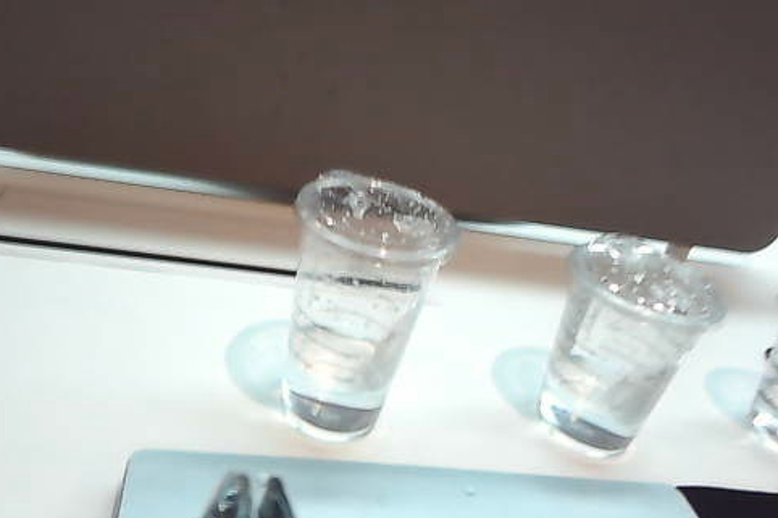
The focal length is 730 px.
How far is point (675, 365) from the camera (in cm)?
46.3
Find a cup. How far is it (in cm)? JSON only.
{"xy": [376, 239], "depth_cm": 39.8}
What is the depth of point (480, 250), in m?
0.746
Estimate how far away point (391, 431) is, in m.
0.476
